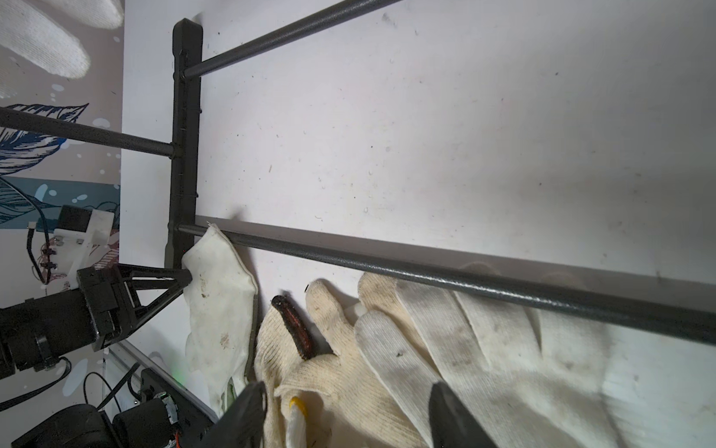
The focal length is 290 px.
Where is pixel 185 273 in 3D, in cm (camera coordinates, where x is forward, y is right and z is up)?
(34.7, -21.3, -5.7)

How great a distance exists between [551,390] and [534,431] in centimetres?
2.3

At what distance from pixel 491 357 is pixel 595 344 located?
50 mm

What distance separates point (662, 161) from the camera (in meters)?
0.148

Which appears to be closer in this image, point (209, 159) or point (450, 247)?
point (450, 247)

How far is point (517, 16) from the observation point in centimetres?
18.1

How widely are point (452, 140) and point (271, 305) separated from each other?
0.703 feet

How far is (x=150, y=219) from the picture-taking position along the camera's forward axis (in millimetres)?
466

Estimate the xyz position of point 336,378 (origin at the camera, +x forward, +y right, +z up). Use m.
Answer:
(0.223, -0.017, -0.111)

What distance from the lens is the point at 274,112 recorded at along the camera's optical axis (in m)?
0.299

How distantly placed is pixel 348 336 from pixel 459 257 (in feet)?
0.316

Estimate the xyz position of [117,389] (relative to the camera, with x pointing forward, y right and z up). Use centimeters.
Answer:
(43.4, -37.9, -24.2)

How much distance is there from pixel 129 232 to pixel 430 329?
1.875 feet

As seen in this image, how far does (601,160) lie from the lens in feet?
0.525

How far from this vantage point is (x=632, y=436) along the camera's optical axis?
0.153 metres

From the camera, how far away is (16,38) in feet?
0.434

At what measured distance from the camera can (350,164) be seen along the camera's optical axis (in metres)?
0.246

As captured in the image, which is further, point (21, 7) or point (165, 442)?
point (165, 442)

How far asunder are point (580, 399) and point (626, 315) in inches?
1.94

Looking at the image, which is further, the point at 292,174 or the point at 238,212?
the point at 238,212

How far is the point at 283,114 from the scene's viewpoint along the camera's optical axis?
11.49 inches

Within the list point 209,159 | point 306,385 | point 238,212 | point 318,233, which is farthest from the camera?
point 209,159

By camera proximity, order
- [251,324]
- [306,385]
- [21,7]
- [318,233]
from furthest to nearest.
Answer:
[251,324] > [318,233] > [306,385] > [21,7]
